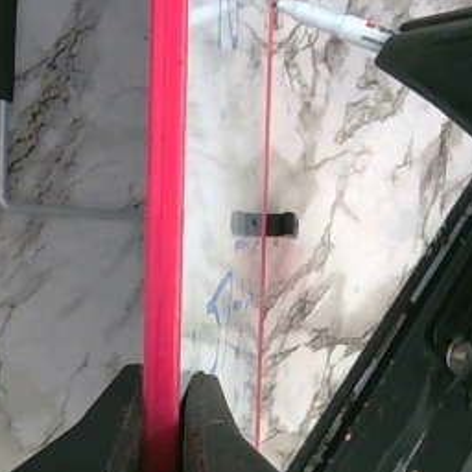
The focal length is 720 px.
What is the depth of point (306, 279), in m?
0.46
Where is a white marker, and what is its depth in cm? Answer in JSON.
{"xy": [362, 34], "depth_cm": 27.9}
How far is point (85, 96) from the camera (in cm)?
36.2
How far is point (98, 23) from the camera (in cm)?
36.2
